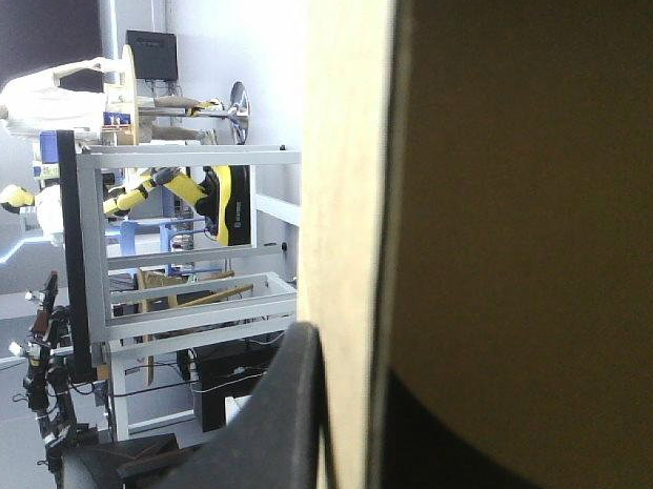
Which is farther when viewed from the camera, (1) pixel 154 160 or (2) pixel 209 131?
(2) pixel 209 131

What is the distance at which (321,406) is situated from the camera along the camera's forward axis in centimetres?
9.4

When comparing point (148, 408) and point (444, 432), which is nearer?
point (444, 432)

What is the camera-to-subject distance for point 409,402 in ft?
0.266

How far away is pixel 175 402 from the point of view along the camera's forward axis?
96.78 inches

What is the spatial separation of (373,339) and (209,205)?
8.090 feet

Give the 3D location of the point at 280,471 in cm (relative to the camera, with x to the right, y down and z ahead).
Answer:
(-0.6, 2.7, 6.5)

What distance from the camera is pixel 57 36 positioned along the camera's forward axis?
337.3cm

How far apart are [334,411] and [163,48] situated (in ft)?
13.280

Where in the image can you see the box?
(517, 203)

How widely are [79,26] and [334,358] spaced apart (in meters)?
3.999

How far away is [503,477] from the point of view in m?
0.062

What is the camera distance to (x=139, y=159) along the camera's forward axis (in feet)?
4.336

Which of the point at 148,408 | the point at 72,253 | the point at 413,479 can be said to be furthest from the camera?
the point at 148,408

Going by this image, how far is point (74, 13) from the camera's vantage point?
3402 millimetres

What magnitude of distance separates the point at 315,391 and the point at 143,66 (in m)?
3.993

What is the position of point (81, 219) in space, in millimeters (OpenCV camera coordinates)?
(-575, -60, 1225)

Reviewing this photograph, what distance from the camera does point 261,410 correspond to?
0.081 m
